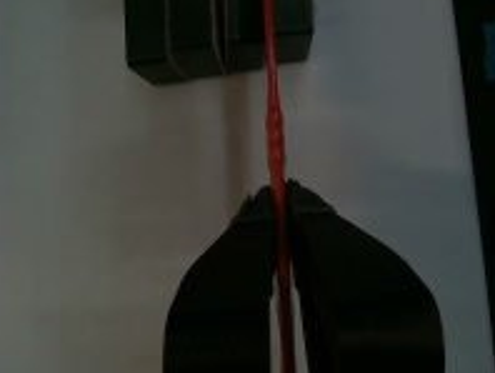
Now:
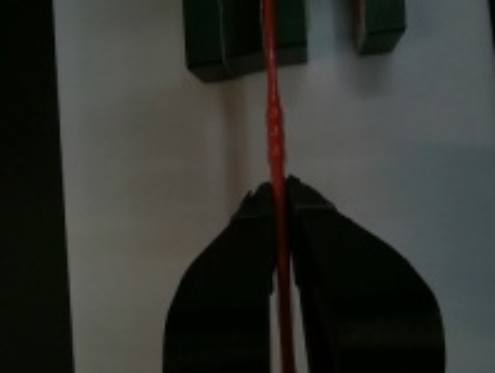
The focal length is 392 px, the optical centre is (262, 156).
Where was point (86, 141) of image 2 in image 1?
[19, 147]
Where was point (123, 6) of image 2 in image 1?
[67, 1]
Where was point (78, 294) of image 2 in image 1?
[2, 320]
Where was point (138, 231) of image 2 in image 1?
[74, 249]
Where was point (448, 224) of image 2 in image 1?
[413, 245]
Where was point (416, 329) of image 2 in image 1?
on the gripper
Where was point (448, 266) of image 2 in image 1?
hidden
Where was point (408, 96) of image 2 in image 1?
[371, 106]
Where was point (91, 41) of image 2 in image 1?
[30, 38]
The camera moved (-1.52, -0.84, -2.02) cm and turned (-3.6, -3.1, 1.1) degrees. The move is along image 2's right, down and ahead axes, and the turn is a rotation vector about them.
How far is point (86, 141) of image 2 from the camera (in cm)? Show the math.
Match in image 1: (19, 147)
Lens distortion: small
With the camera's turn undone = (19, 147) rotated by (3.6, 3.1, -1.1) degrees = (46, 127)
Shift in x = 46 - 86 = -40 px
Pixels from centre = 46 - 262 = -216 px
Depth = (focal length × move right - pixels from centre × move ahead) / shift = (392 × (-1.52) - (-216) × (-2.02)) / (-40) = (-595.84 - 436.32) / (-40) = -1032.16 / (-40) = 25.8 cm
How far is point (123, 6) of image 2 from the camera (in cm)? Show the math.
Match in image 1: (67, 1)
Lens distortion: small, but non-square pixels can throw off triangulation
Depth ≈ 25.4 cm
